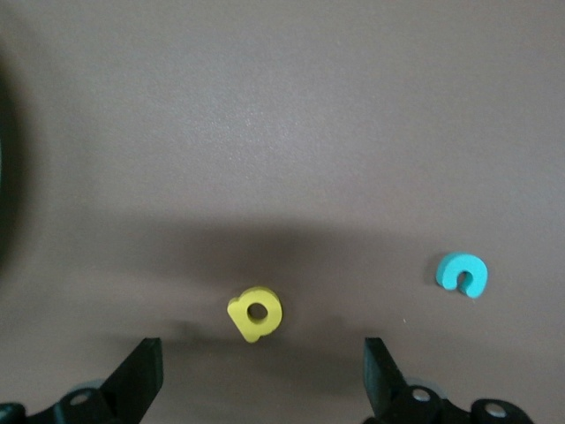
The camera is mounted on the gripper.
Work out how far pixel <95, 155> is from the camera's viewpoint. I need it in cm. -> 16.8 cm
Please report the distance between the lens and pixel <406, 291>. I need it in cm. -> 18.5 cm
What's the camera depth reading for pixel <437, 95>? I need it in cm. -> 17.7 cm
